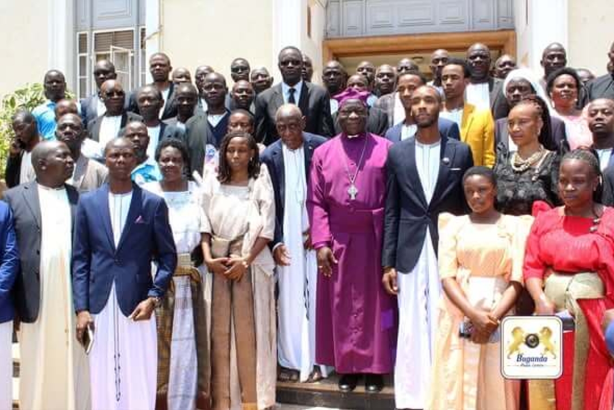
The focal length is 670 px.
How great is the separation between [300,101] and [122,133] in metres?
1.67

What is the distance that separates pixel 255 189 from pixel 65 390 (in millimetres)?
1836

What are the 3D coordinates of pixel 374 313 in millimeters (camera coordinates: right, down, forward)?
(477, 769, 4762)

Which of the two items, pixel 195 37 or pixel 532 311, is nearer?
pixel 532 311

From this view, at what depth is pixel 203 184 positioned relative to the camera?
4.82 metres

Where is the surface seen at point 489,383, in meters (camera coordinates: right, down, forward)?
(1.08, 1.06, 3.99)

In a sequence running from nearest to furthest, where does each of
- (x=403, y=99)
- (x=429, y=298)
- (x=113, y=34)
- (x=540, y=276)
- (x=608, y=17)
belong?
(x=540, y=276) → (x=429, y=298) → (x=403, y=99) → (x=608, y=17) → (x=113, y=34)

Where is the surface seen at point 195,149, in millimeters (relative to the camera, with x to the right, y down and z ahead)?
(-1020, -506, 6132)

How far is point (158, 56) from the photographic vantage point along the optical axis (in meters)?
7.78

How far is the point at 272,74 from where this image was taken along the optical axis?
1242 cm

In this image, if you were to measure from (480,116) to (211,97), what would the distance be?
105 inches

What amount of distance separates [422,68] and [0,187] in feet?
35.4

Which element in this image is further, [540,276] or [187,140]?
[187,140]

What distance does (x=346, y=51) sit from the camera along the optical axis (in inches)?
555

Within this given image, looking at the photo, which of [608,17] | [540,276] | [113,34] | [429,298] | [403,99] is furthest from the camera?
[113,34]

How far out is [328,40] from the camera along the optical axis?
1395 cm

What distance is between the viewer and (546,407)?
3773 mm

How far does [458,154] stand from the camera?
451cm

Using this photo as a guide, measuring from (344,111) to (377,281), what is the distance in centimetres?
126

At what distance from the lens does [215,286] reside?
15.5ft

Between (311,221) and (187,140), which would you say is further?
(187,140)

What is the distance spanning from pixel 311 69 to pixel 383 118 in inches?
91.3

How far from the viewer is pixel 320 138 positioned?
5402 millimetres
